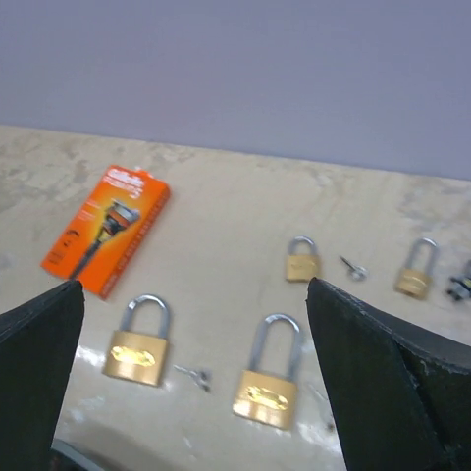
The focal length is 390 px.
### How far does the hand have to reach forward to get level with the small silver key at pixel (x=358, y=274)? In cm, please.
16.9 centimeters

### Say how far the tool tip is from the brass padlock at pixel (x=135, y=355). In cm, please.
30.9 centimeters

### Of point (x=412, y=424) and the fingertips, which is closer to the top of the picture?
the fingertips

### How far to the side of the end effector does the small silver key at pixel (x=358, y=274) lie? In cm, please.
right by 18.4 centimeters

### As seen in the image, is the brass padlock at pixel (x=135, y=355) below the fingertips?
yes

